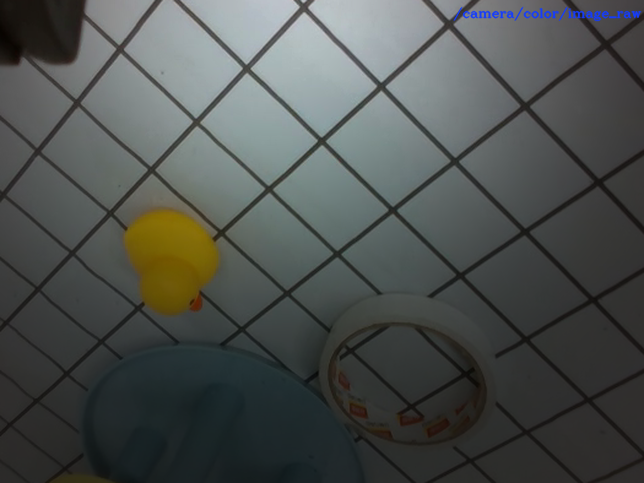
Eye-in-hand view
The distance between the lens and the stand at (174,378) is 0.439 m.
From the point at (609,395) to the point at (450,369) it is 0.079 m.
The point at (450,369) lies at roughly 0.392 m from the camera.
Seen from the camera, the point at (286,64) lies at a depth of 0.327 m.
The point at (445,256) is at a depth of 0.358 m.
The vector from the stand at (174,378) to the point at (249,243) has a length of 0.109 m.
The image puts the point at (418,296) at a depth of 0.373 m.
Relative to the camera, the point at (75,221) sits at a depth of 0.401 m.
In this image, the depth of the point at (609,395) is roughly 0.376 m.
